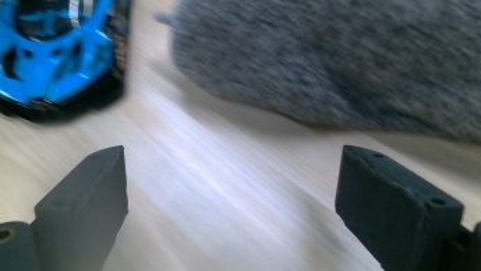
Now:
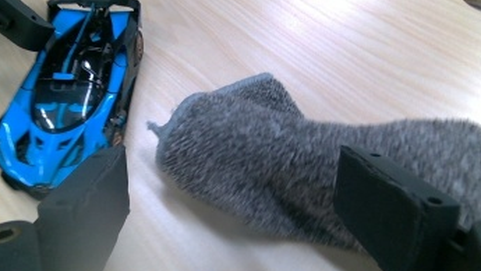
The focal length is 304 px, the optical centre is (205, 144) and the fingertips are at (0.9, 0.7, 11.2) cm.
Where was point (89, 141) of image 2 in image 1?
[88, 45]
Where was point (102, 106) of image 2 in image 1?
[98, 10]
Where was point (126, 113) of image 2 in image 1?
[127, 20]
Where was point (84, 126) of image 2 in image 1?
[80, 32]
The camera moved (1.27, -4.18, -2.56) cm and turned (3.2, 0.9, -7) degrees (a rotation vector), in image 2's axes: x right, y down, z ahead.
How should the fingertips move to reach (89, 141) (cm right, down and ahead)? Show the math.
Match in image 1: (88, 45)
Lens distortion: small
With the camera's turn undone = (88, 45) rotated by (-3.2, -0.9, 7) degrees = (96, 49)
Shift in y = 49 - 141 = -92 px
Pixels from centre = 49 - 144 = -95 px
Depth = (focal length * move down - pixels from centre * move ahead) / shift = (304 * (-4.18) - (-95) * (-2.56)) / (-92) = (-1270.72 - 243.2) / (-92) = -1513.92 / (-92) = 16.5 cm
Right of the camera = (x - centre x) * depth / focal length = (89 - 205) * 16.5 / 304 = -6.3 cm
Down from the camera = (y - centre y) * depth / focal length = (141 - 144) * 16.5 / 304 = -0.2 cm
From the fingertips = (right, down, depth) - fingertips = (-6.3, -0.2, 16.5) - (0.9, 0.7, 11.2) = (-7.2, -0.9, 5.3) cm
Between the fingers? no
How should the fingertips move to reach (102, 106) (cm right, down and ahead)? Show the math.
Match in image 1: (98, 10)
Lens distortion: small
With the camera's turn undone = (98, 10) rotated by (-3.2, -0.9, 7) degrees = (111, 17)
Shift in y = 17 - 106 = -89 px
Pixels from centre = 17 - 144 = -127 px
Depth = (focal length * move down - pixels from centre * move ahead) / shift = (304 * (-4.18) - (-127) * (-2.56)) / (-89) = (-1270.72 - 325.12) / (-89) = -1595.84 / (-89) = 17.9 cm
Right of the camera = (x - centre x) * depth / focal length = (102 - 205) * 17.9 / 304 = -6.1 cm
Down from the camera = (y - centre y) * depth / focal length = (106 - 144) * 17.9 / 304 = -2.2 cm
From the fingertips = (right, down, depth) - fingertips = (-6.1, -2.2, 17.9) - (0.9, 0.7, 11.2) = (-7.0, -2.9, 6.7) cm
Between the fingers? no
